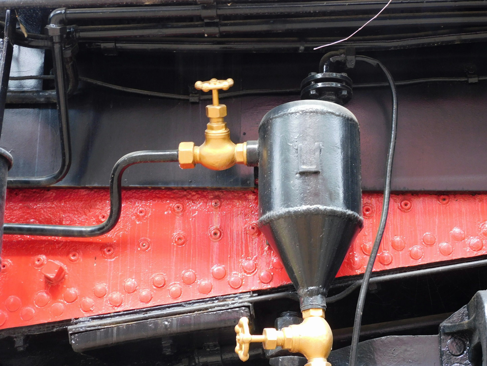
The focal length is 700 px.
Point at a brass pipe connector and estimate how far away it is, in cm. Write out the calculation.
Location: (214, 136)
Endpoints: (211, 168), (217, 80)
Span in pixels = sqrt((217 - 211)^2 + (168 - 80)^2) = 88 px
Real span ≈ 16.1 cm
Distance = focal length * real span / span in pixels = 700 * 16.1 / 88 = 128.1 cm
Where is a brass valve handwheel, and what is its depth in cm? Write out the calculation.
Location: (243, 338)
Endpoints: (243, 317), (243, 360)
Span in pixels = 360 - 317 = 43 px
Real span ≈ 7.0 cm
Distance = focal length * real span / span in pixels = 700 * 7.0 / 43 = 114.0 cm
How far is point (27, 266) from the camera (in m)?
1.365
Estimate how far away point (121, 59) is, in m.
1.515
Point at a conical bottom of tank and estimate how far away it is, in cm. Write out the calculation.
Location: (311, 246)
Endpoints: (310, 207), (312, 306)
Span in pixels = sqrt((312 - 310)^2 + (306 - 207)^2) = 99 px
Real span ≈ 16.9 cm
Distance = focal length * real span / span in pixels = 700 * 16.9 / 99 = 119.5 cm
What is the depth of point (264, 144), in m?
1.242
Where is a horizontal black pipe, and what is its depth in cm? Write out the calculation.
Location: (113, 201)
Endpoints: (5, 233), (176, 150)
Span in pixels = sqrt((176 - 5)^2 + (233 - 150)^2) = 190 px
Real span ≈ 36.4 cm
Distance = focal length * real span / span in pixels = 700 * 36.4 / 190 = 134.1 cm
